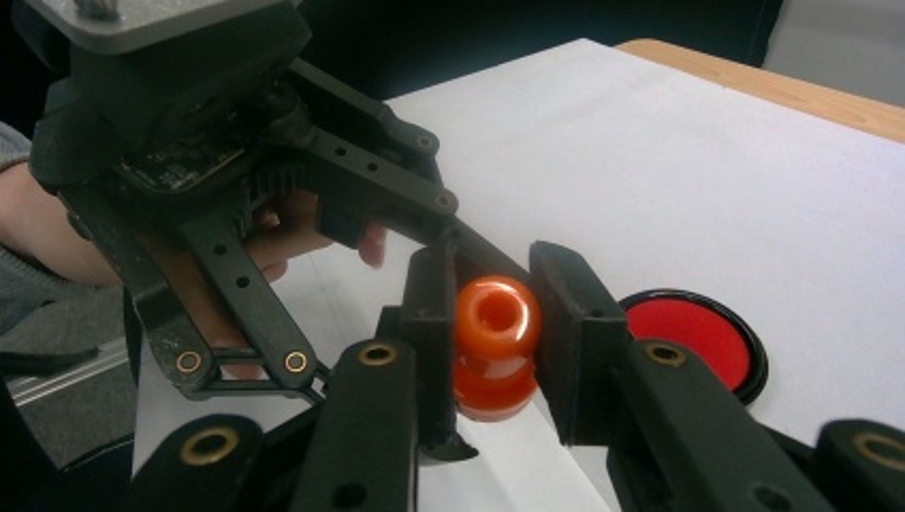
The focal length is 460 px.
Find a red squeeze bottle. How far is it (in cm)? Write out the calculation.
Position in the image: (498, 310)
Endpoints: (498, 276), (498, 419)
Size in pixels = 419 - 276 = 143 px
Physical size: about 3.0 cm
Distance = focal length * physical size / size in pixels = 460 * 3.0 / 143 = 9.7 cm
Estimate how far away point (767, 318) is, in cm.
22.2
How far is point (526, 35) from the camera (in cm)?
70.4
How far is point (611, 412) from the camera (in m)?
0.075
